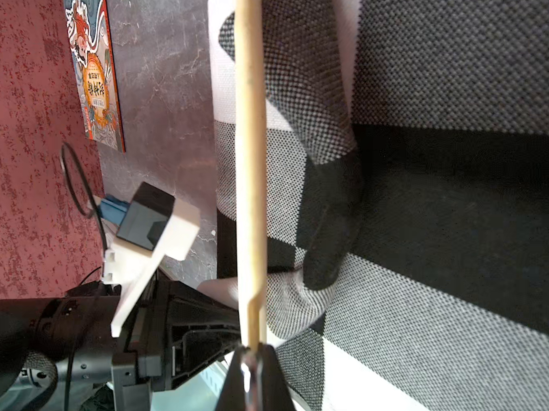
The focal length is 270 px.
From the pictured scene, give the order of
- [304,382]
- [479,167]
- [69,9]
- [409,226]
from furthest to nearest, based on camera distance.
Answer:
[69,9] > [304,382] > [409,226] > [479,167]

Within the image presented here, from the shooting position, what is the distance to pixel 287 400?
72 millimetres

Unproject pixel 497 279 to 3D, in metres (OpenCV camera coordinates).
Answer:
(0.101, 0.032, 0.134)

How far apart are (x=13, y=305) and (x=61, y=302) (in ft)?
0.094

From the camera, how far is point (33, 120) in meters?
0.498

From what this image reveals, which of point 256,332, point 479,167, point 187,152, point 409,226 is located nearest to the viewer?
point 256,332

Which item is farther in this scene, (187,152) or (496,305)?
(187,152)

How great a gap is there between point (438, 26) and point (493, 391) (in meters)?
0.165

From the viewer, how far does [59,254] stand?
600 millimetres

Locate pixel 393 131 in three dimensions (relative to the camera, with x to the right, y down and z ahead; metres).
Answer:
(0.061, -0.036, 0.149)

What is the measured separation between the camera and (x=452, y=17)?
123mm

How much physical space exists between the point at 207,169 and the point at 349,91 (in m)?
0.169

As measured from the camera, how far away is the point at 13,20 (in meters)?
0.441

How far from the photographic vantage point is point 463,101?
0.418 ft

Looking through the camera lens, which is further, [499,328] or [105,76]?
[105,76]

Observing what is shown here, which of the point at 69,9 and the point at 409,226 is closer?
the point at 409,226

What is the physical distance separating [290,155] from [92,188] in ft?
2.006

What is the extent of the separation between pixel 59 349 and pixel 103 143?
1.367ft

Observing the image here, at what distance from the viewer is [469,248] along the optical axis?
138 mm

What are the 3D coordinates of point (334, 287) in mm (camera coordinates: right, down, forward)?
(41, 54, 196)

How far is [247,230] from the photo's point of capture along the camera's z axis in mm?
97

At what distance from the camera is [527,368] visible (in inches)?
5.28

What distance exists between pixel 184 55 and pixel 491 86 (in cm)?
25.0
